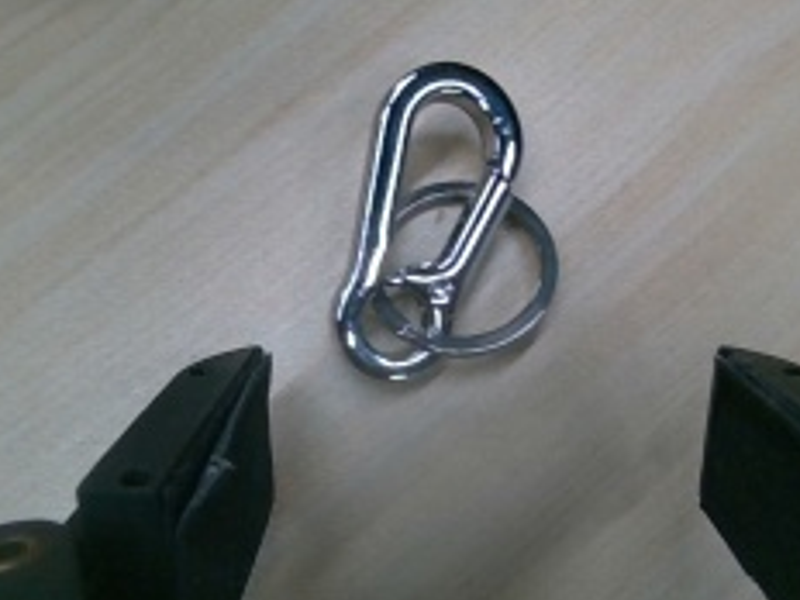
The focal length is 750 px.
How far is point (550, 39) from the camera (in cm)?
12.9
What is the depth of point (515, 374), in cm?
12.0
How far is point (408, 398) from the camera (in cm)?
11.8
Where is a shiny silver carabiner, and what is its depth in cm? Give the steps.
Location: (446, 84)
Edges: (430, 366), (493, 80)
Apparent size = sqrt((493 - 430)^2 + (366 - 80)^2) = 293 px
Real size: about 4.6 cm
Depth = focal length * real size / apparent size = 750 * 4.6 / 293 = 11.8 cm
